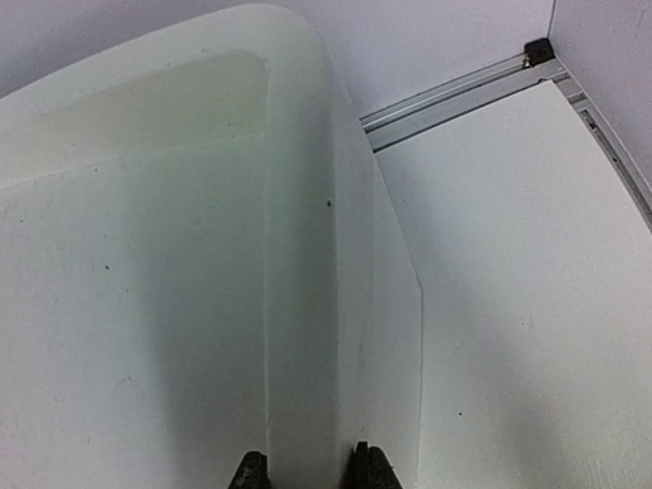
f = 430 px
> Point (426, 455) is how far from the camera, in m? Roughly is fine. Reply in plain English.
Point (426, 455) lies at roughly 0.30m from the camera.
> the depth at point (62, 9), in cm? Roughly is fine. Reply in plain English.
Along the camera's viewing axis, point (62, 9) is 21cm out.
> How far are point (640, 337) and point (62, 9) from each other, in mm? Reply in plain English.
Measured in 3D, the distance from point (640, 337) to point (62, 9) is 485mm.
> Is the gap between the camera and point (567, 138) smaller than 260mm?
nope
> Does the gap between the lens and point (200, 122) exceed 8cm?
yep
